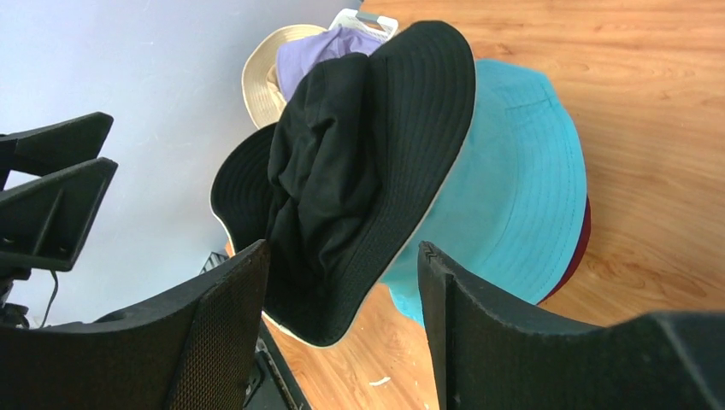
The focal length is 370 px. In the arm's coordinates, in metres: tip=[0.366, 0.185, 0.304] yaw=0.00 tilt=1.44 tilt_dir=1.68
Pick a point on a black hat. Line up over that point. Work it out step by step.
Black hat: at (328, 183)
Where the gripper would land: (558, 345)
Error right in the picture ≈ -0.040 m
Error up in the picture ≈ 0.064 m
Picture right, in the arm's axes = (cos(yaw), sin(yaw)) = (cos(0.00), sin(0.00)) = (1.000, 0.000)
Picture up, in the arm's axes = (-sin(yaw), cos(yaw)) = (0.000, 1.000)
Move = error right × picture right + error up × picture up = -0.040 × (1.000, 0.000) + 0.064 × (0.000, 1.000) = (-0.040, 0.064) m
Goal = tip + move = (0.366, 0.185) + (-0.040, 0.064) = (0.326, 0.249) m
Length of the move = √((-0.040)² + 0.064²) = 0.075 m
Lined up already (within 0.02 m)? 0.075 ≥ 0.02, so no
